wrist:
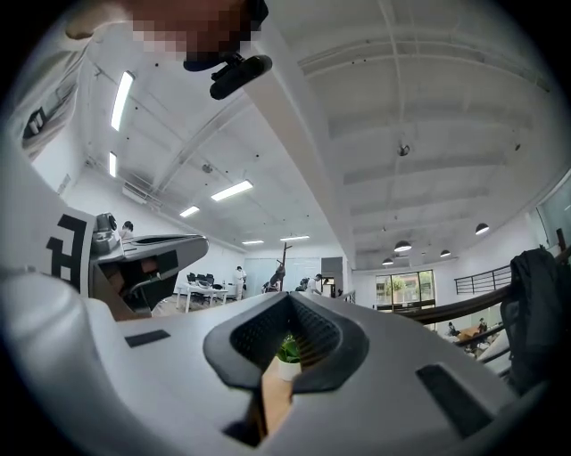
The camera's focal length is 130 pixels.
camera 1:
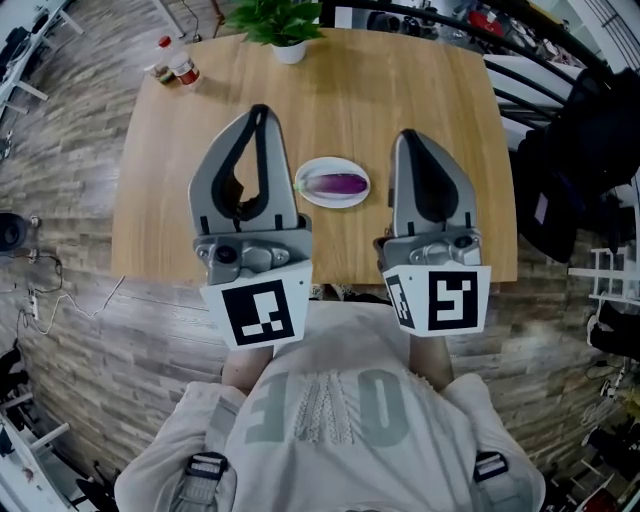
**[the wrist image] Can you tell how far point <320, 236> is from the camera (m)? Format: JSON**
{"value_m": 5.71}

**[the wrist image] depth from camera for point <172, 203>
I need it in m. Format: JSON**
{"value_m": 4.34}

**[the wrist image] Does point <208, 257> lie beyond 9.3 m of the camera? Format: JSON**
{"value": false}

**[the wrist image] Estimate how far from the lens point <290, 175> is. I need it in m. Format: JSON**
{"value_m": 3.14}

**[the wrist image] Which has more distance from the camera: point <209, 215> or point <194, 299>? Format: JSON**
{"value": "point <209, 215>"}

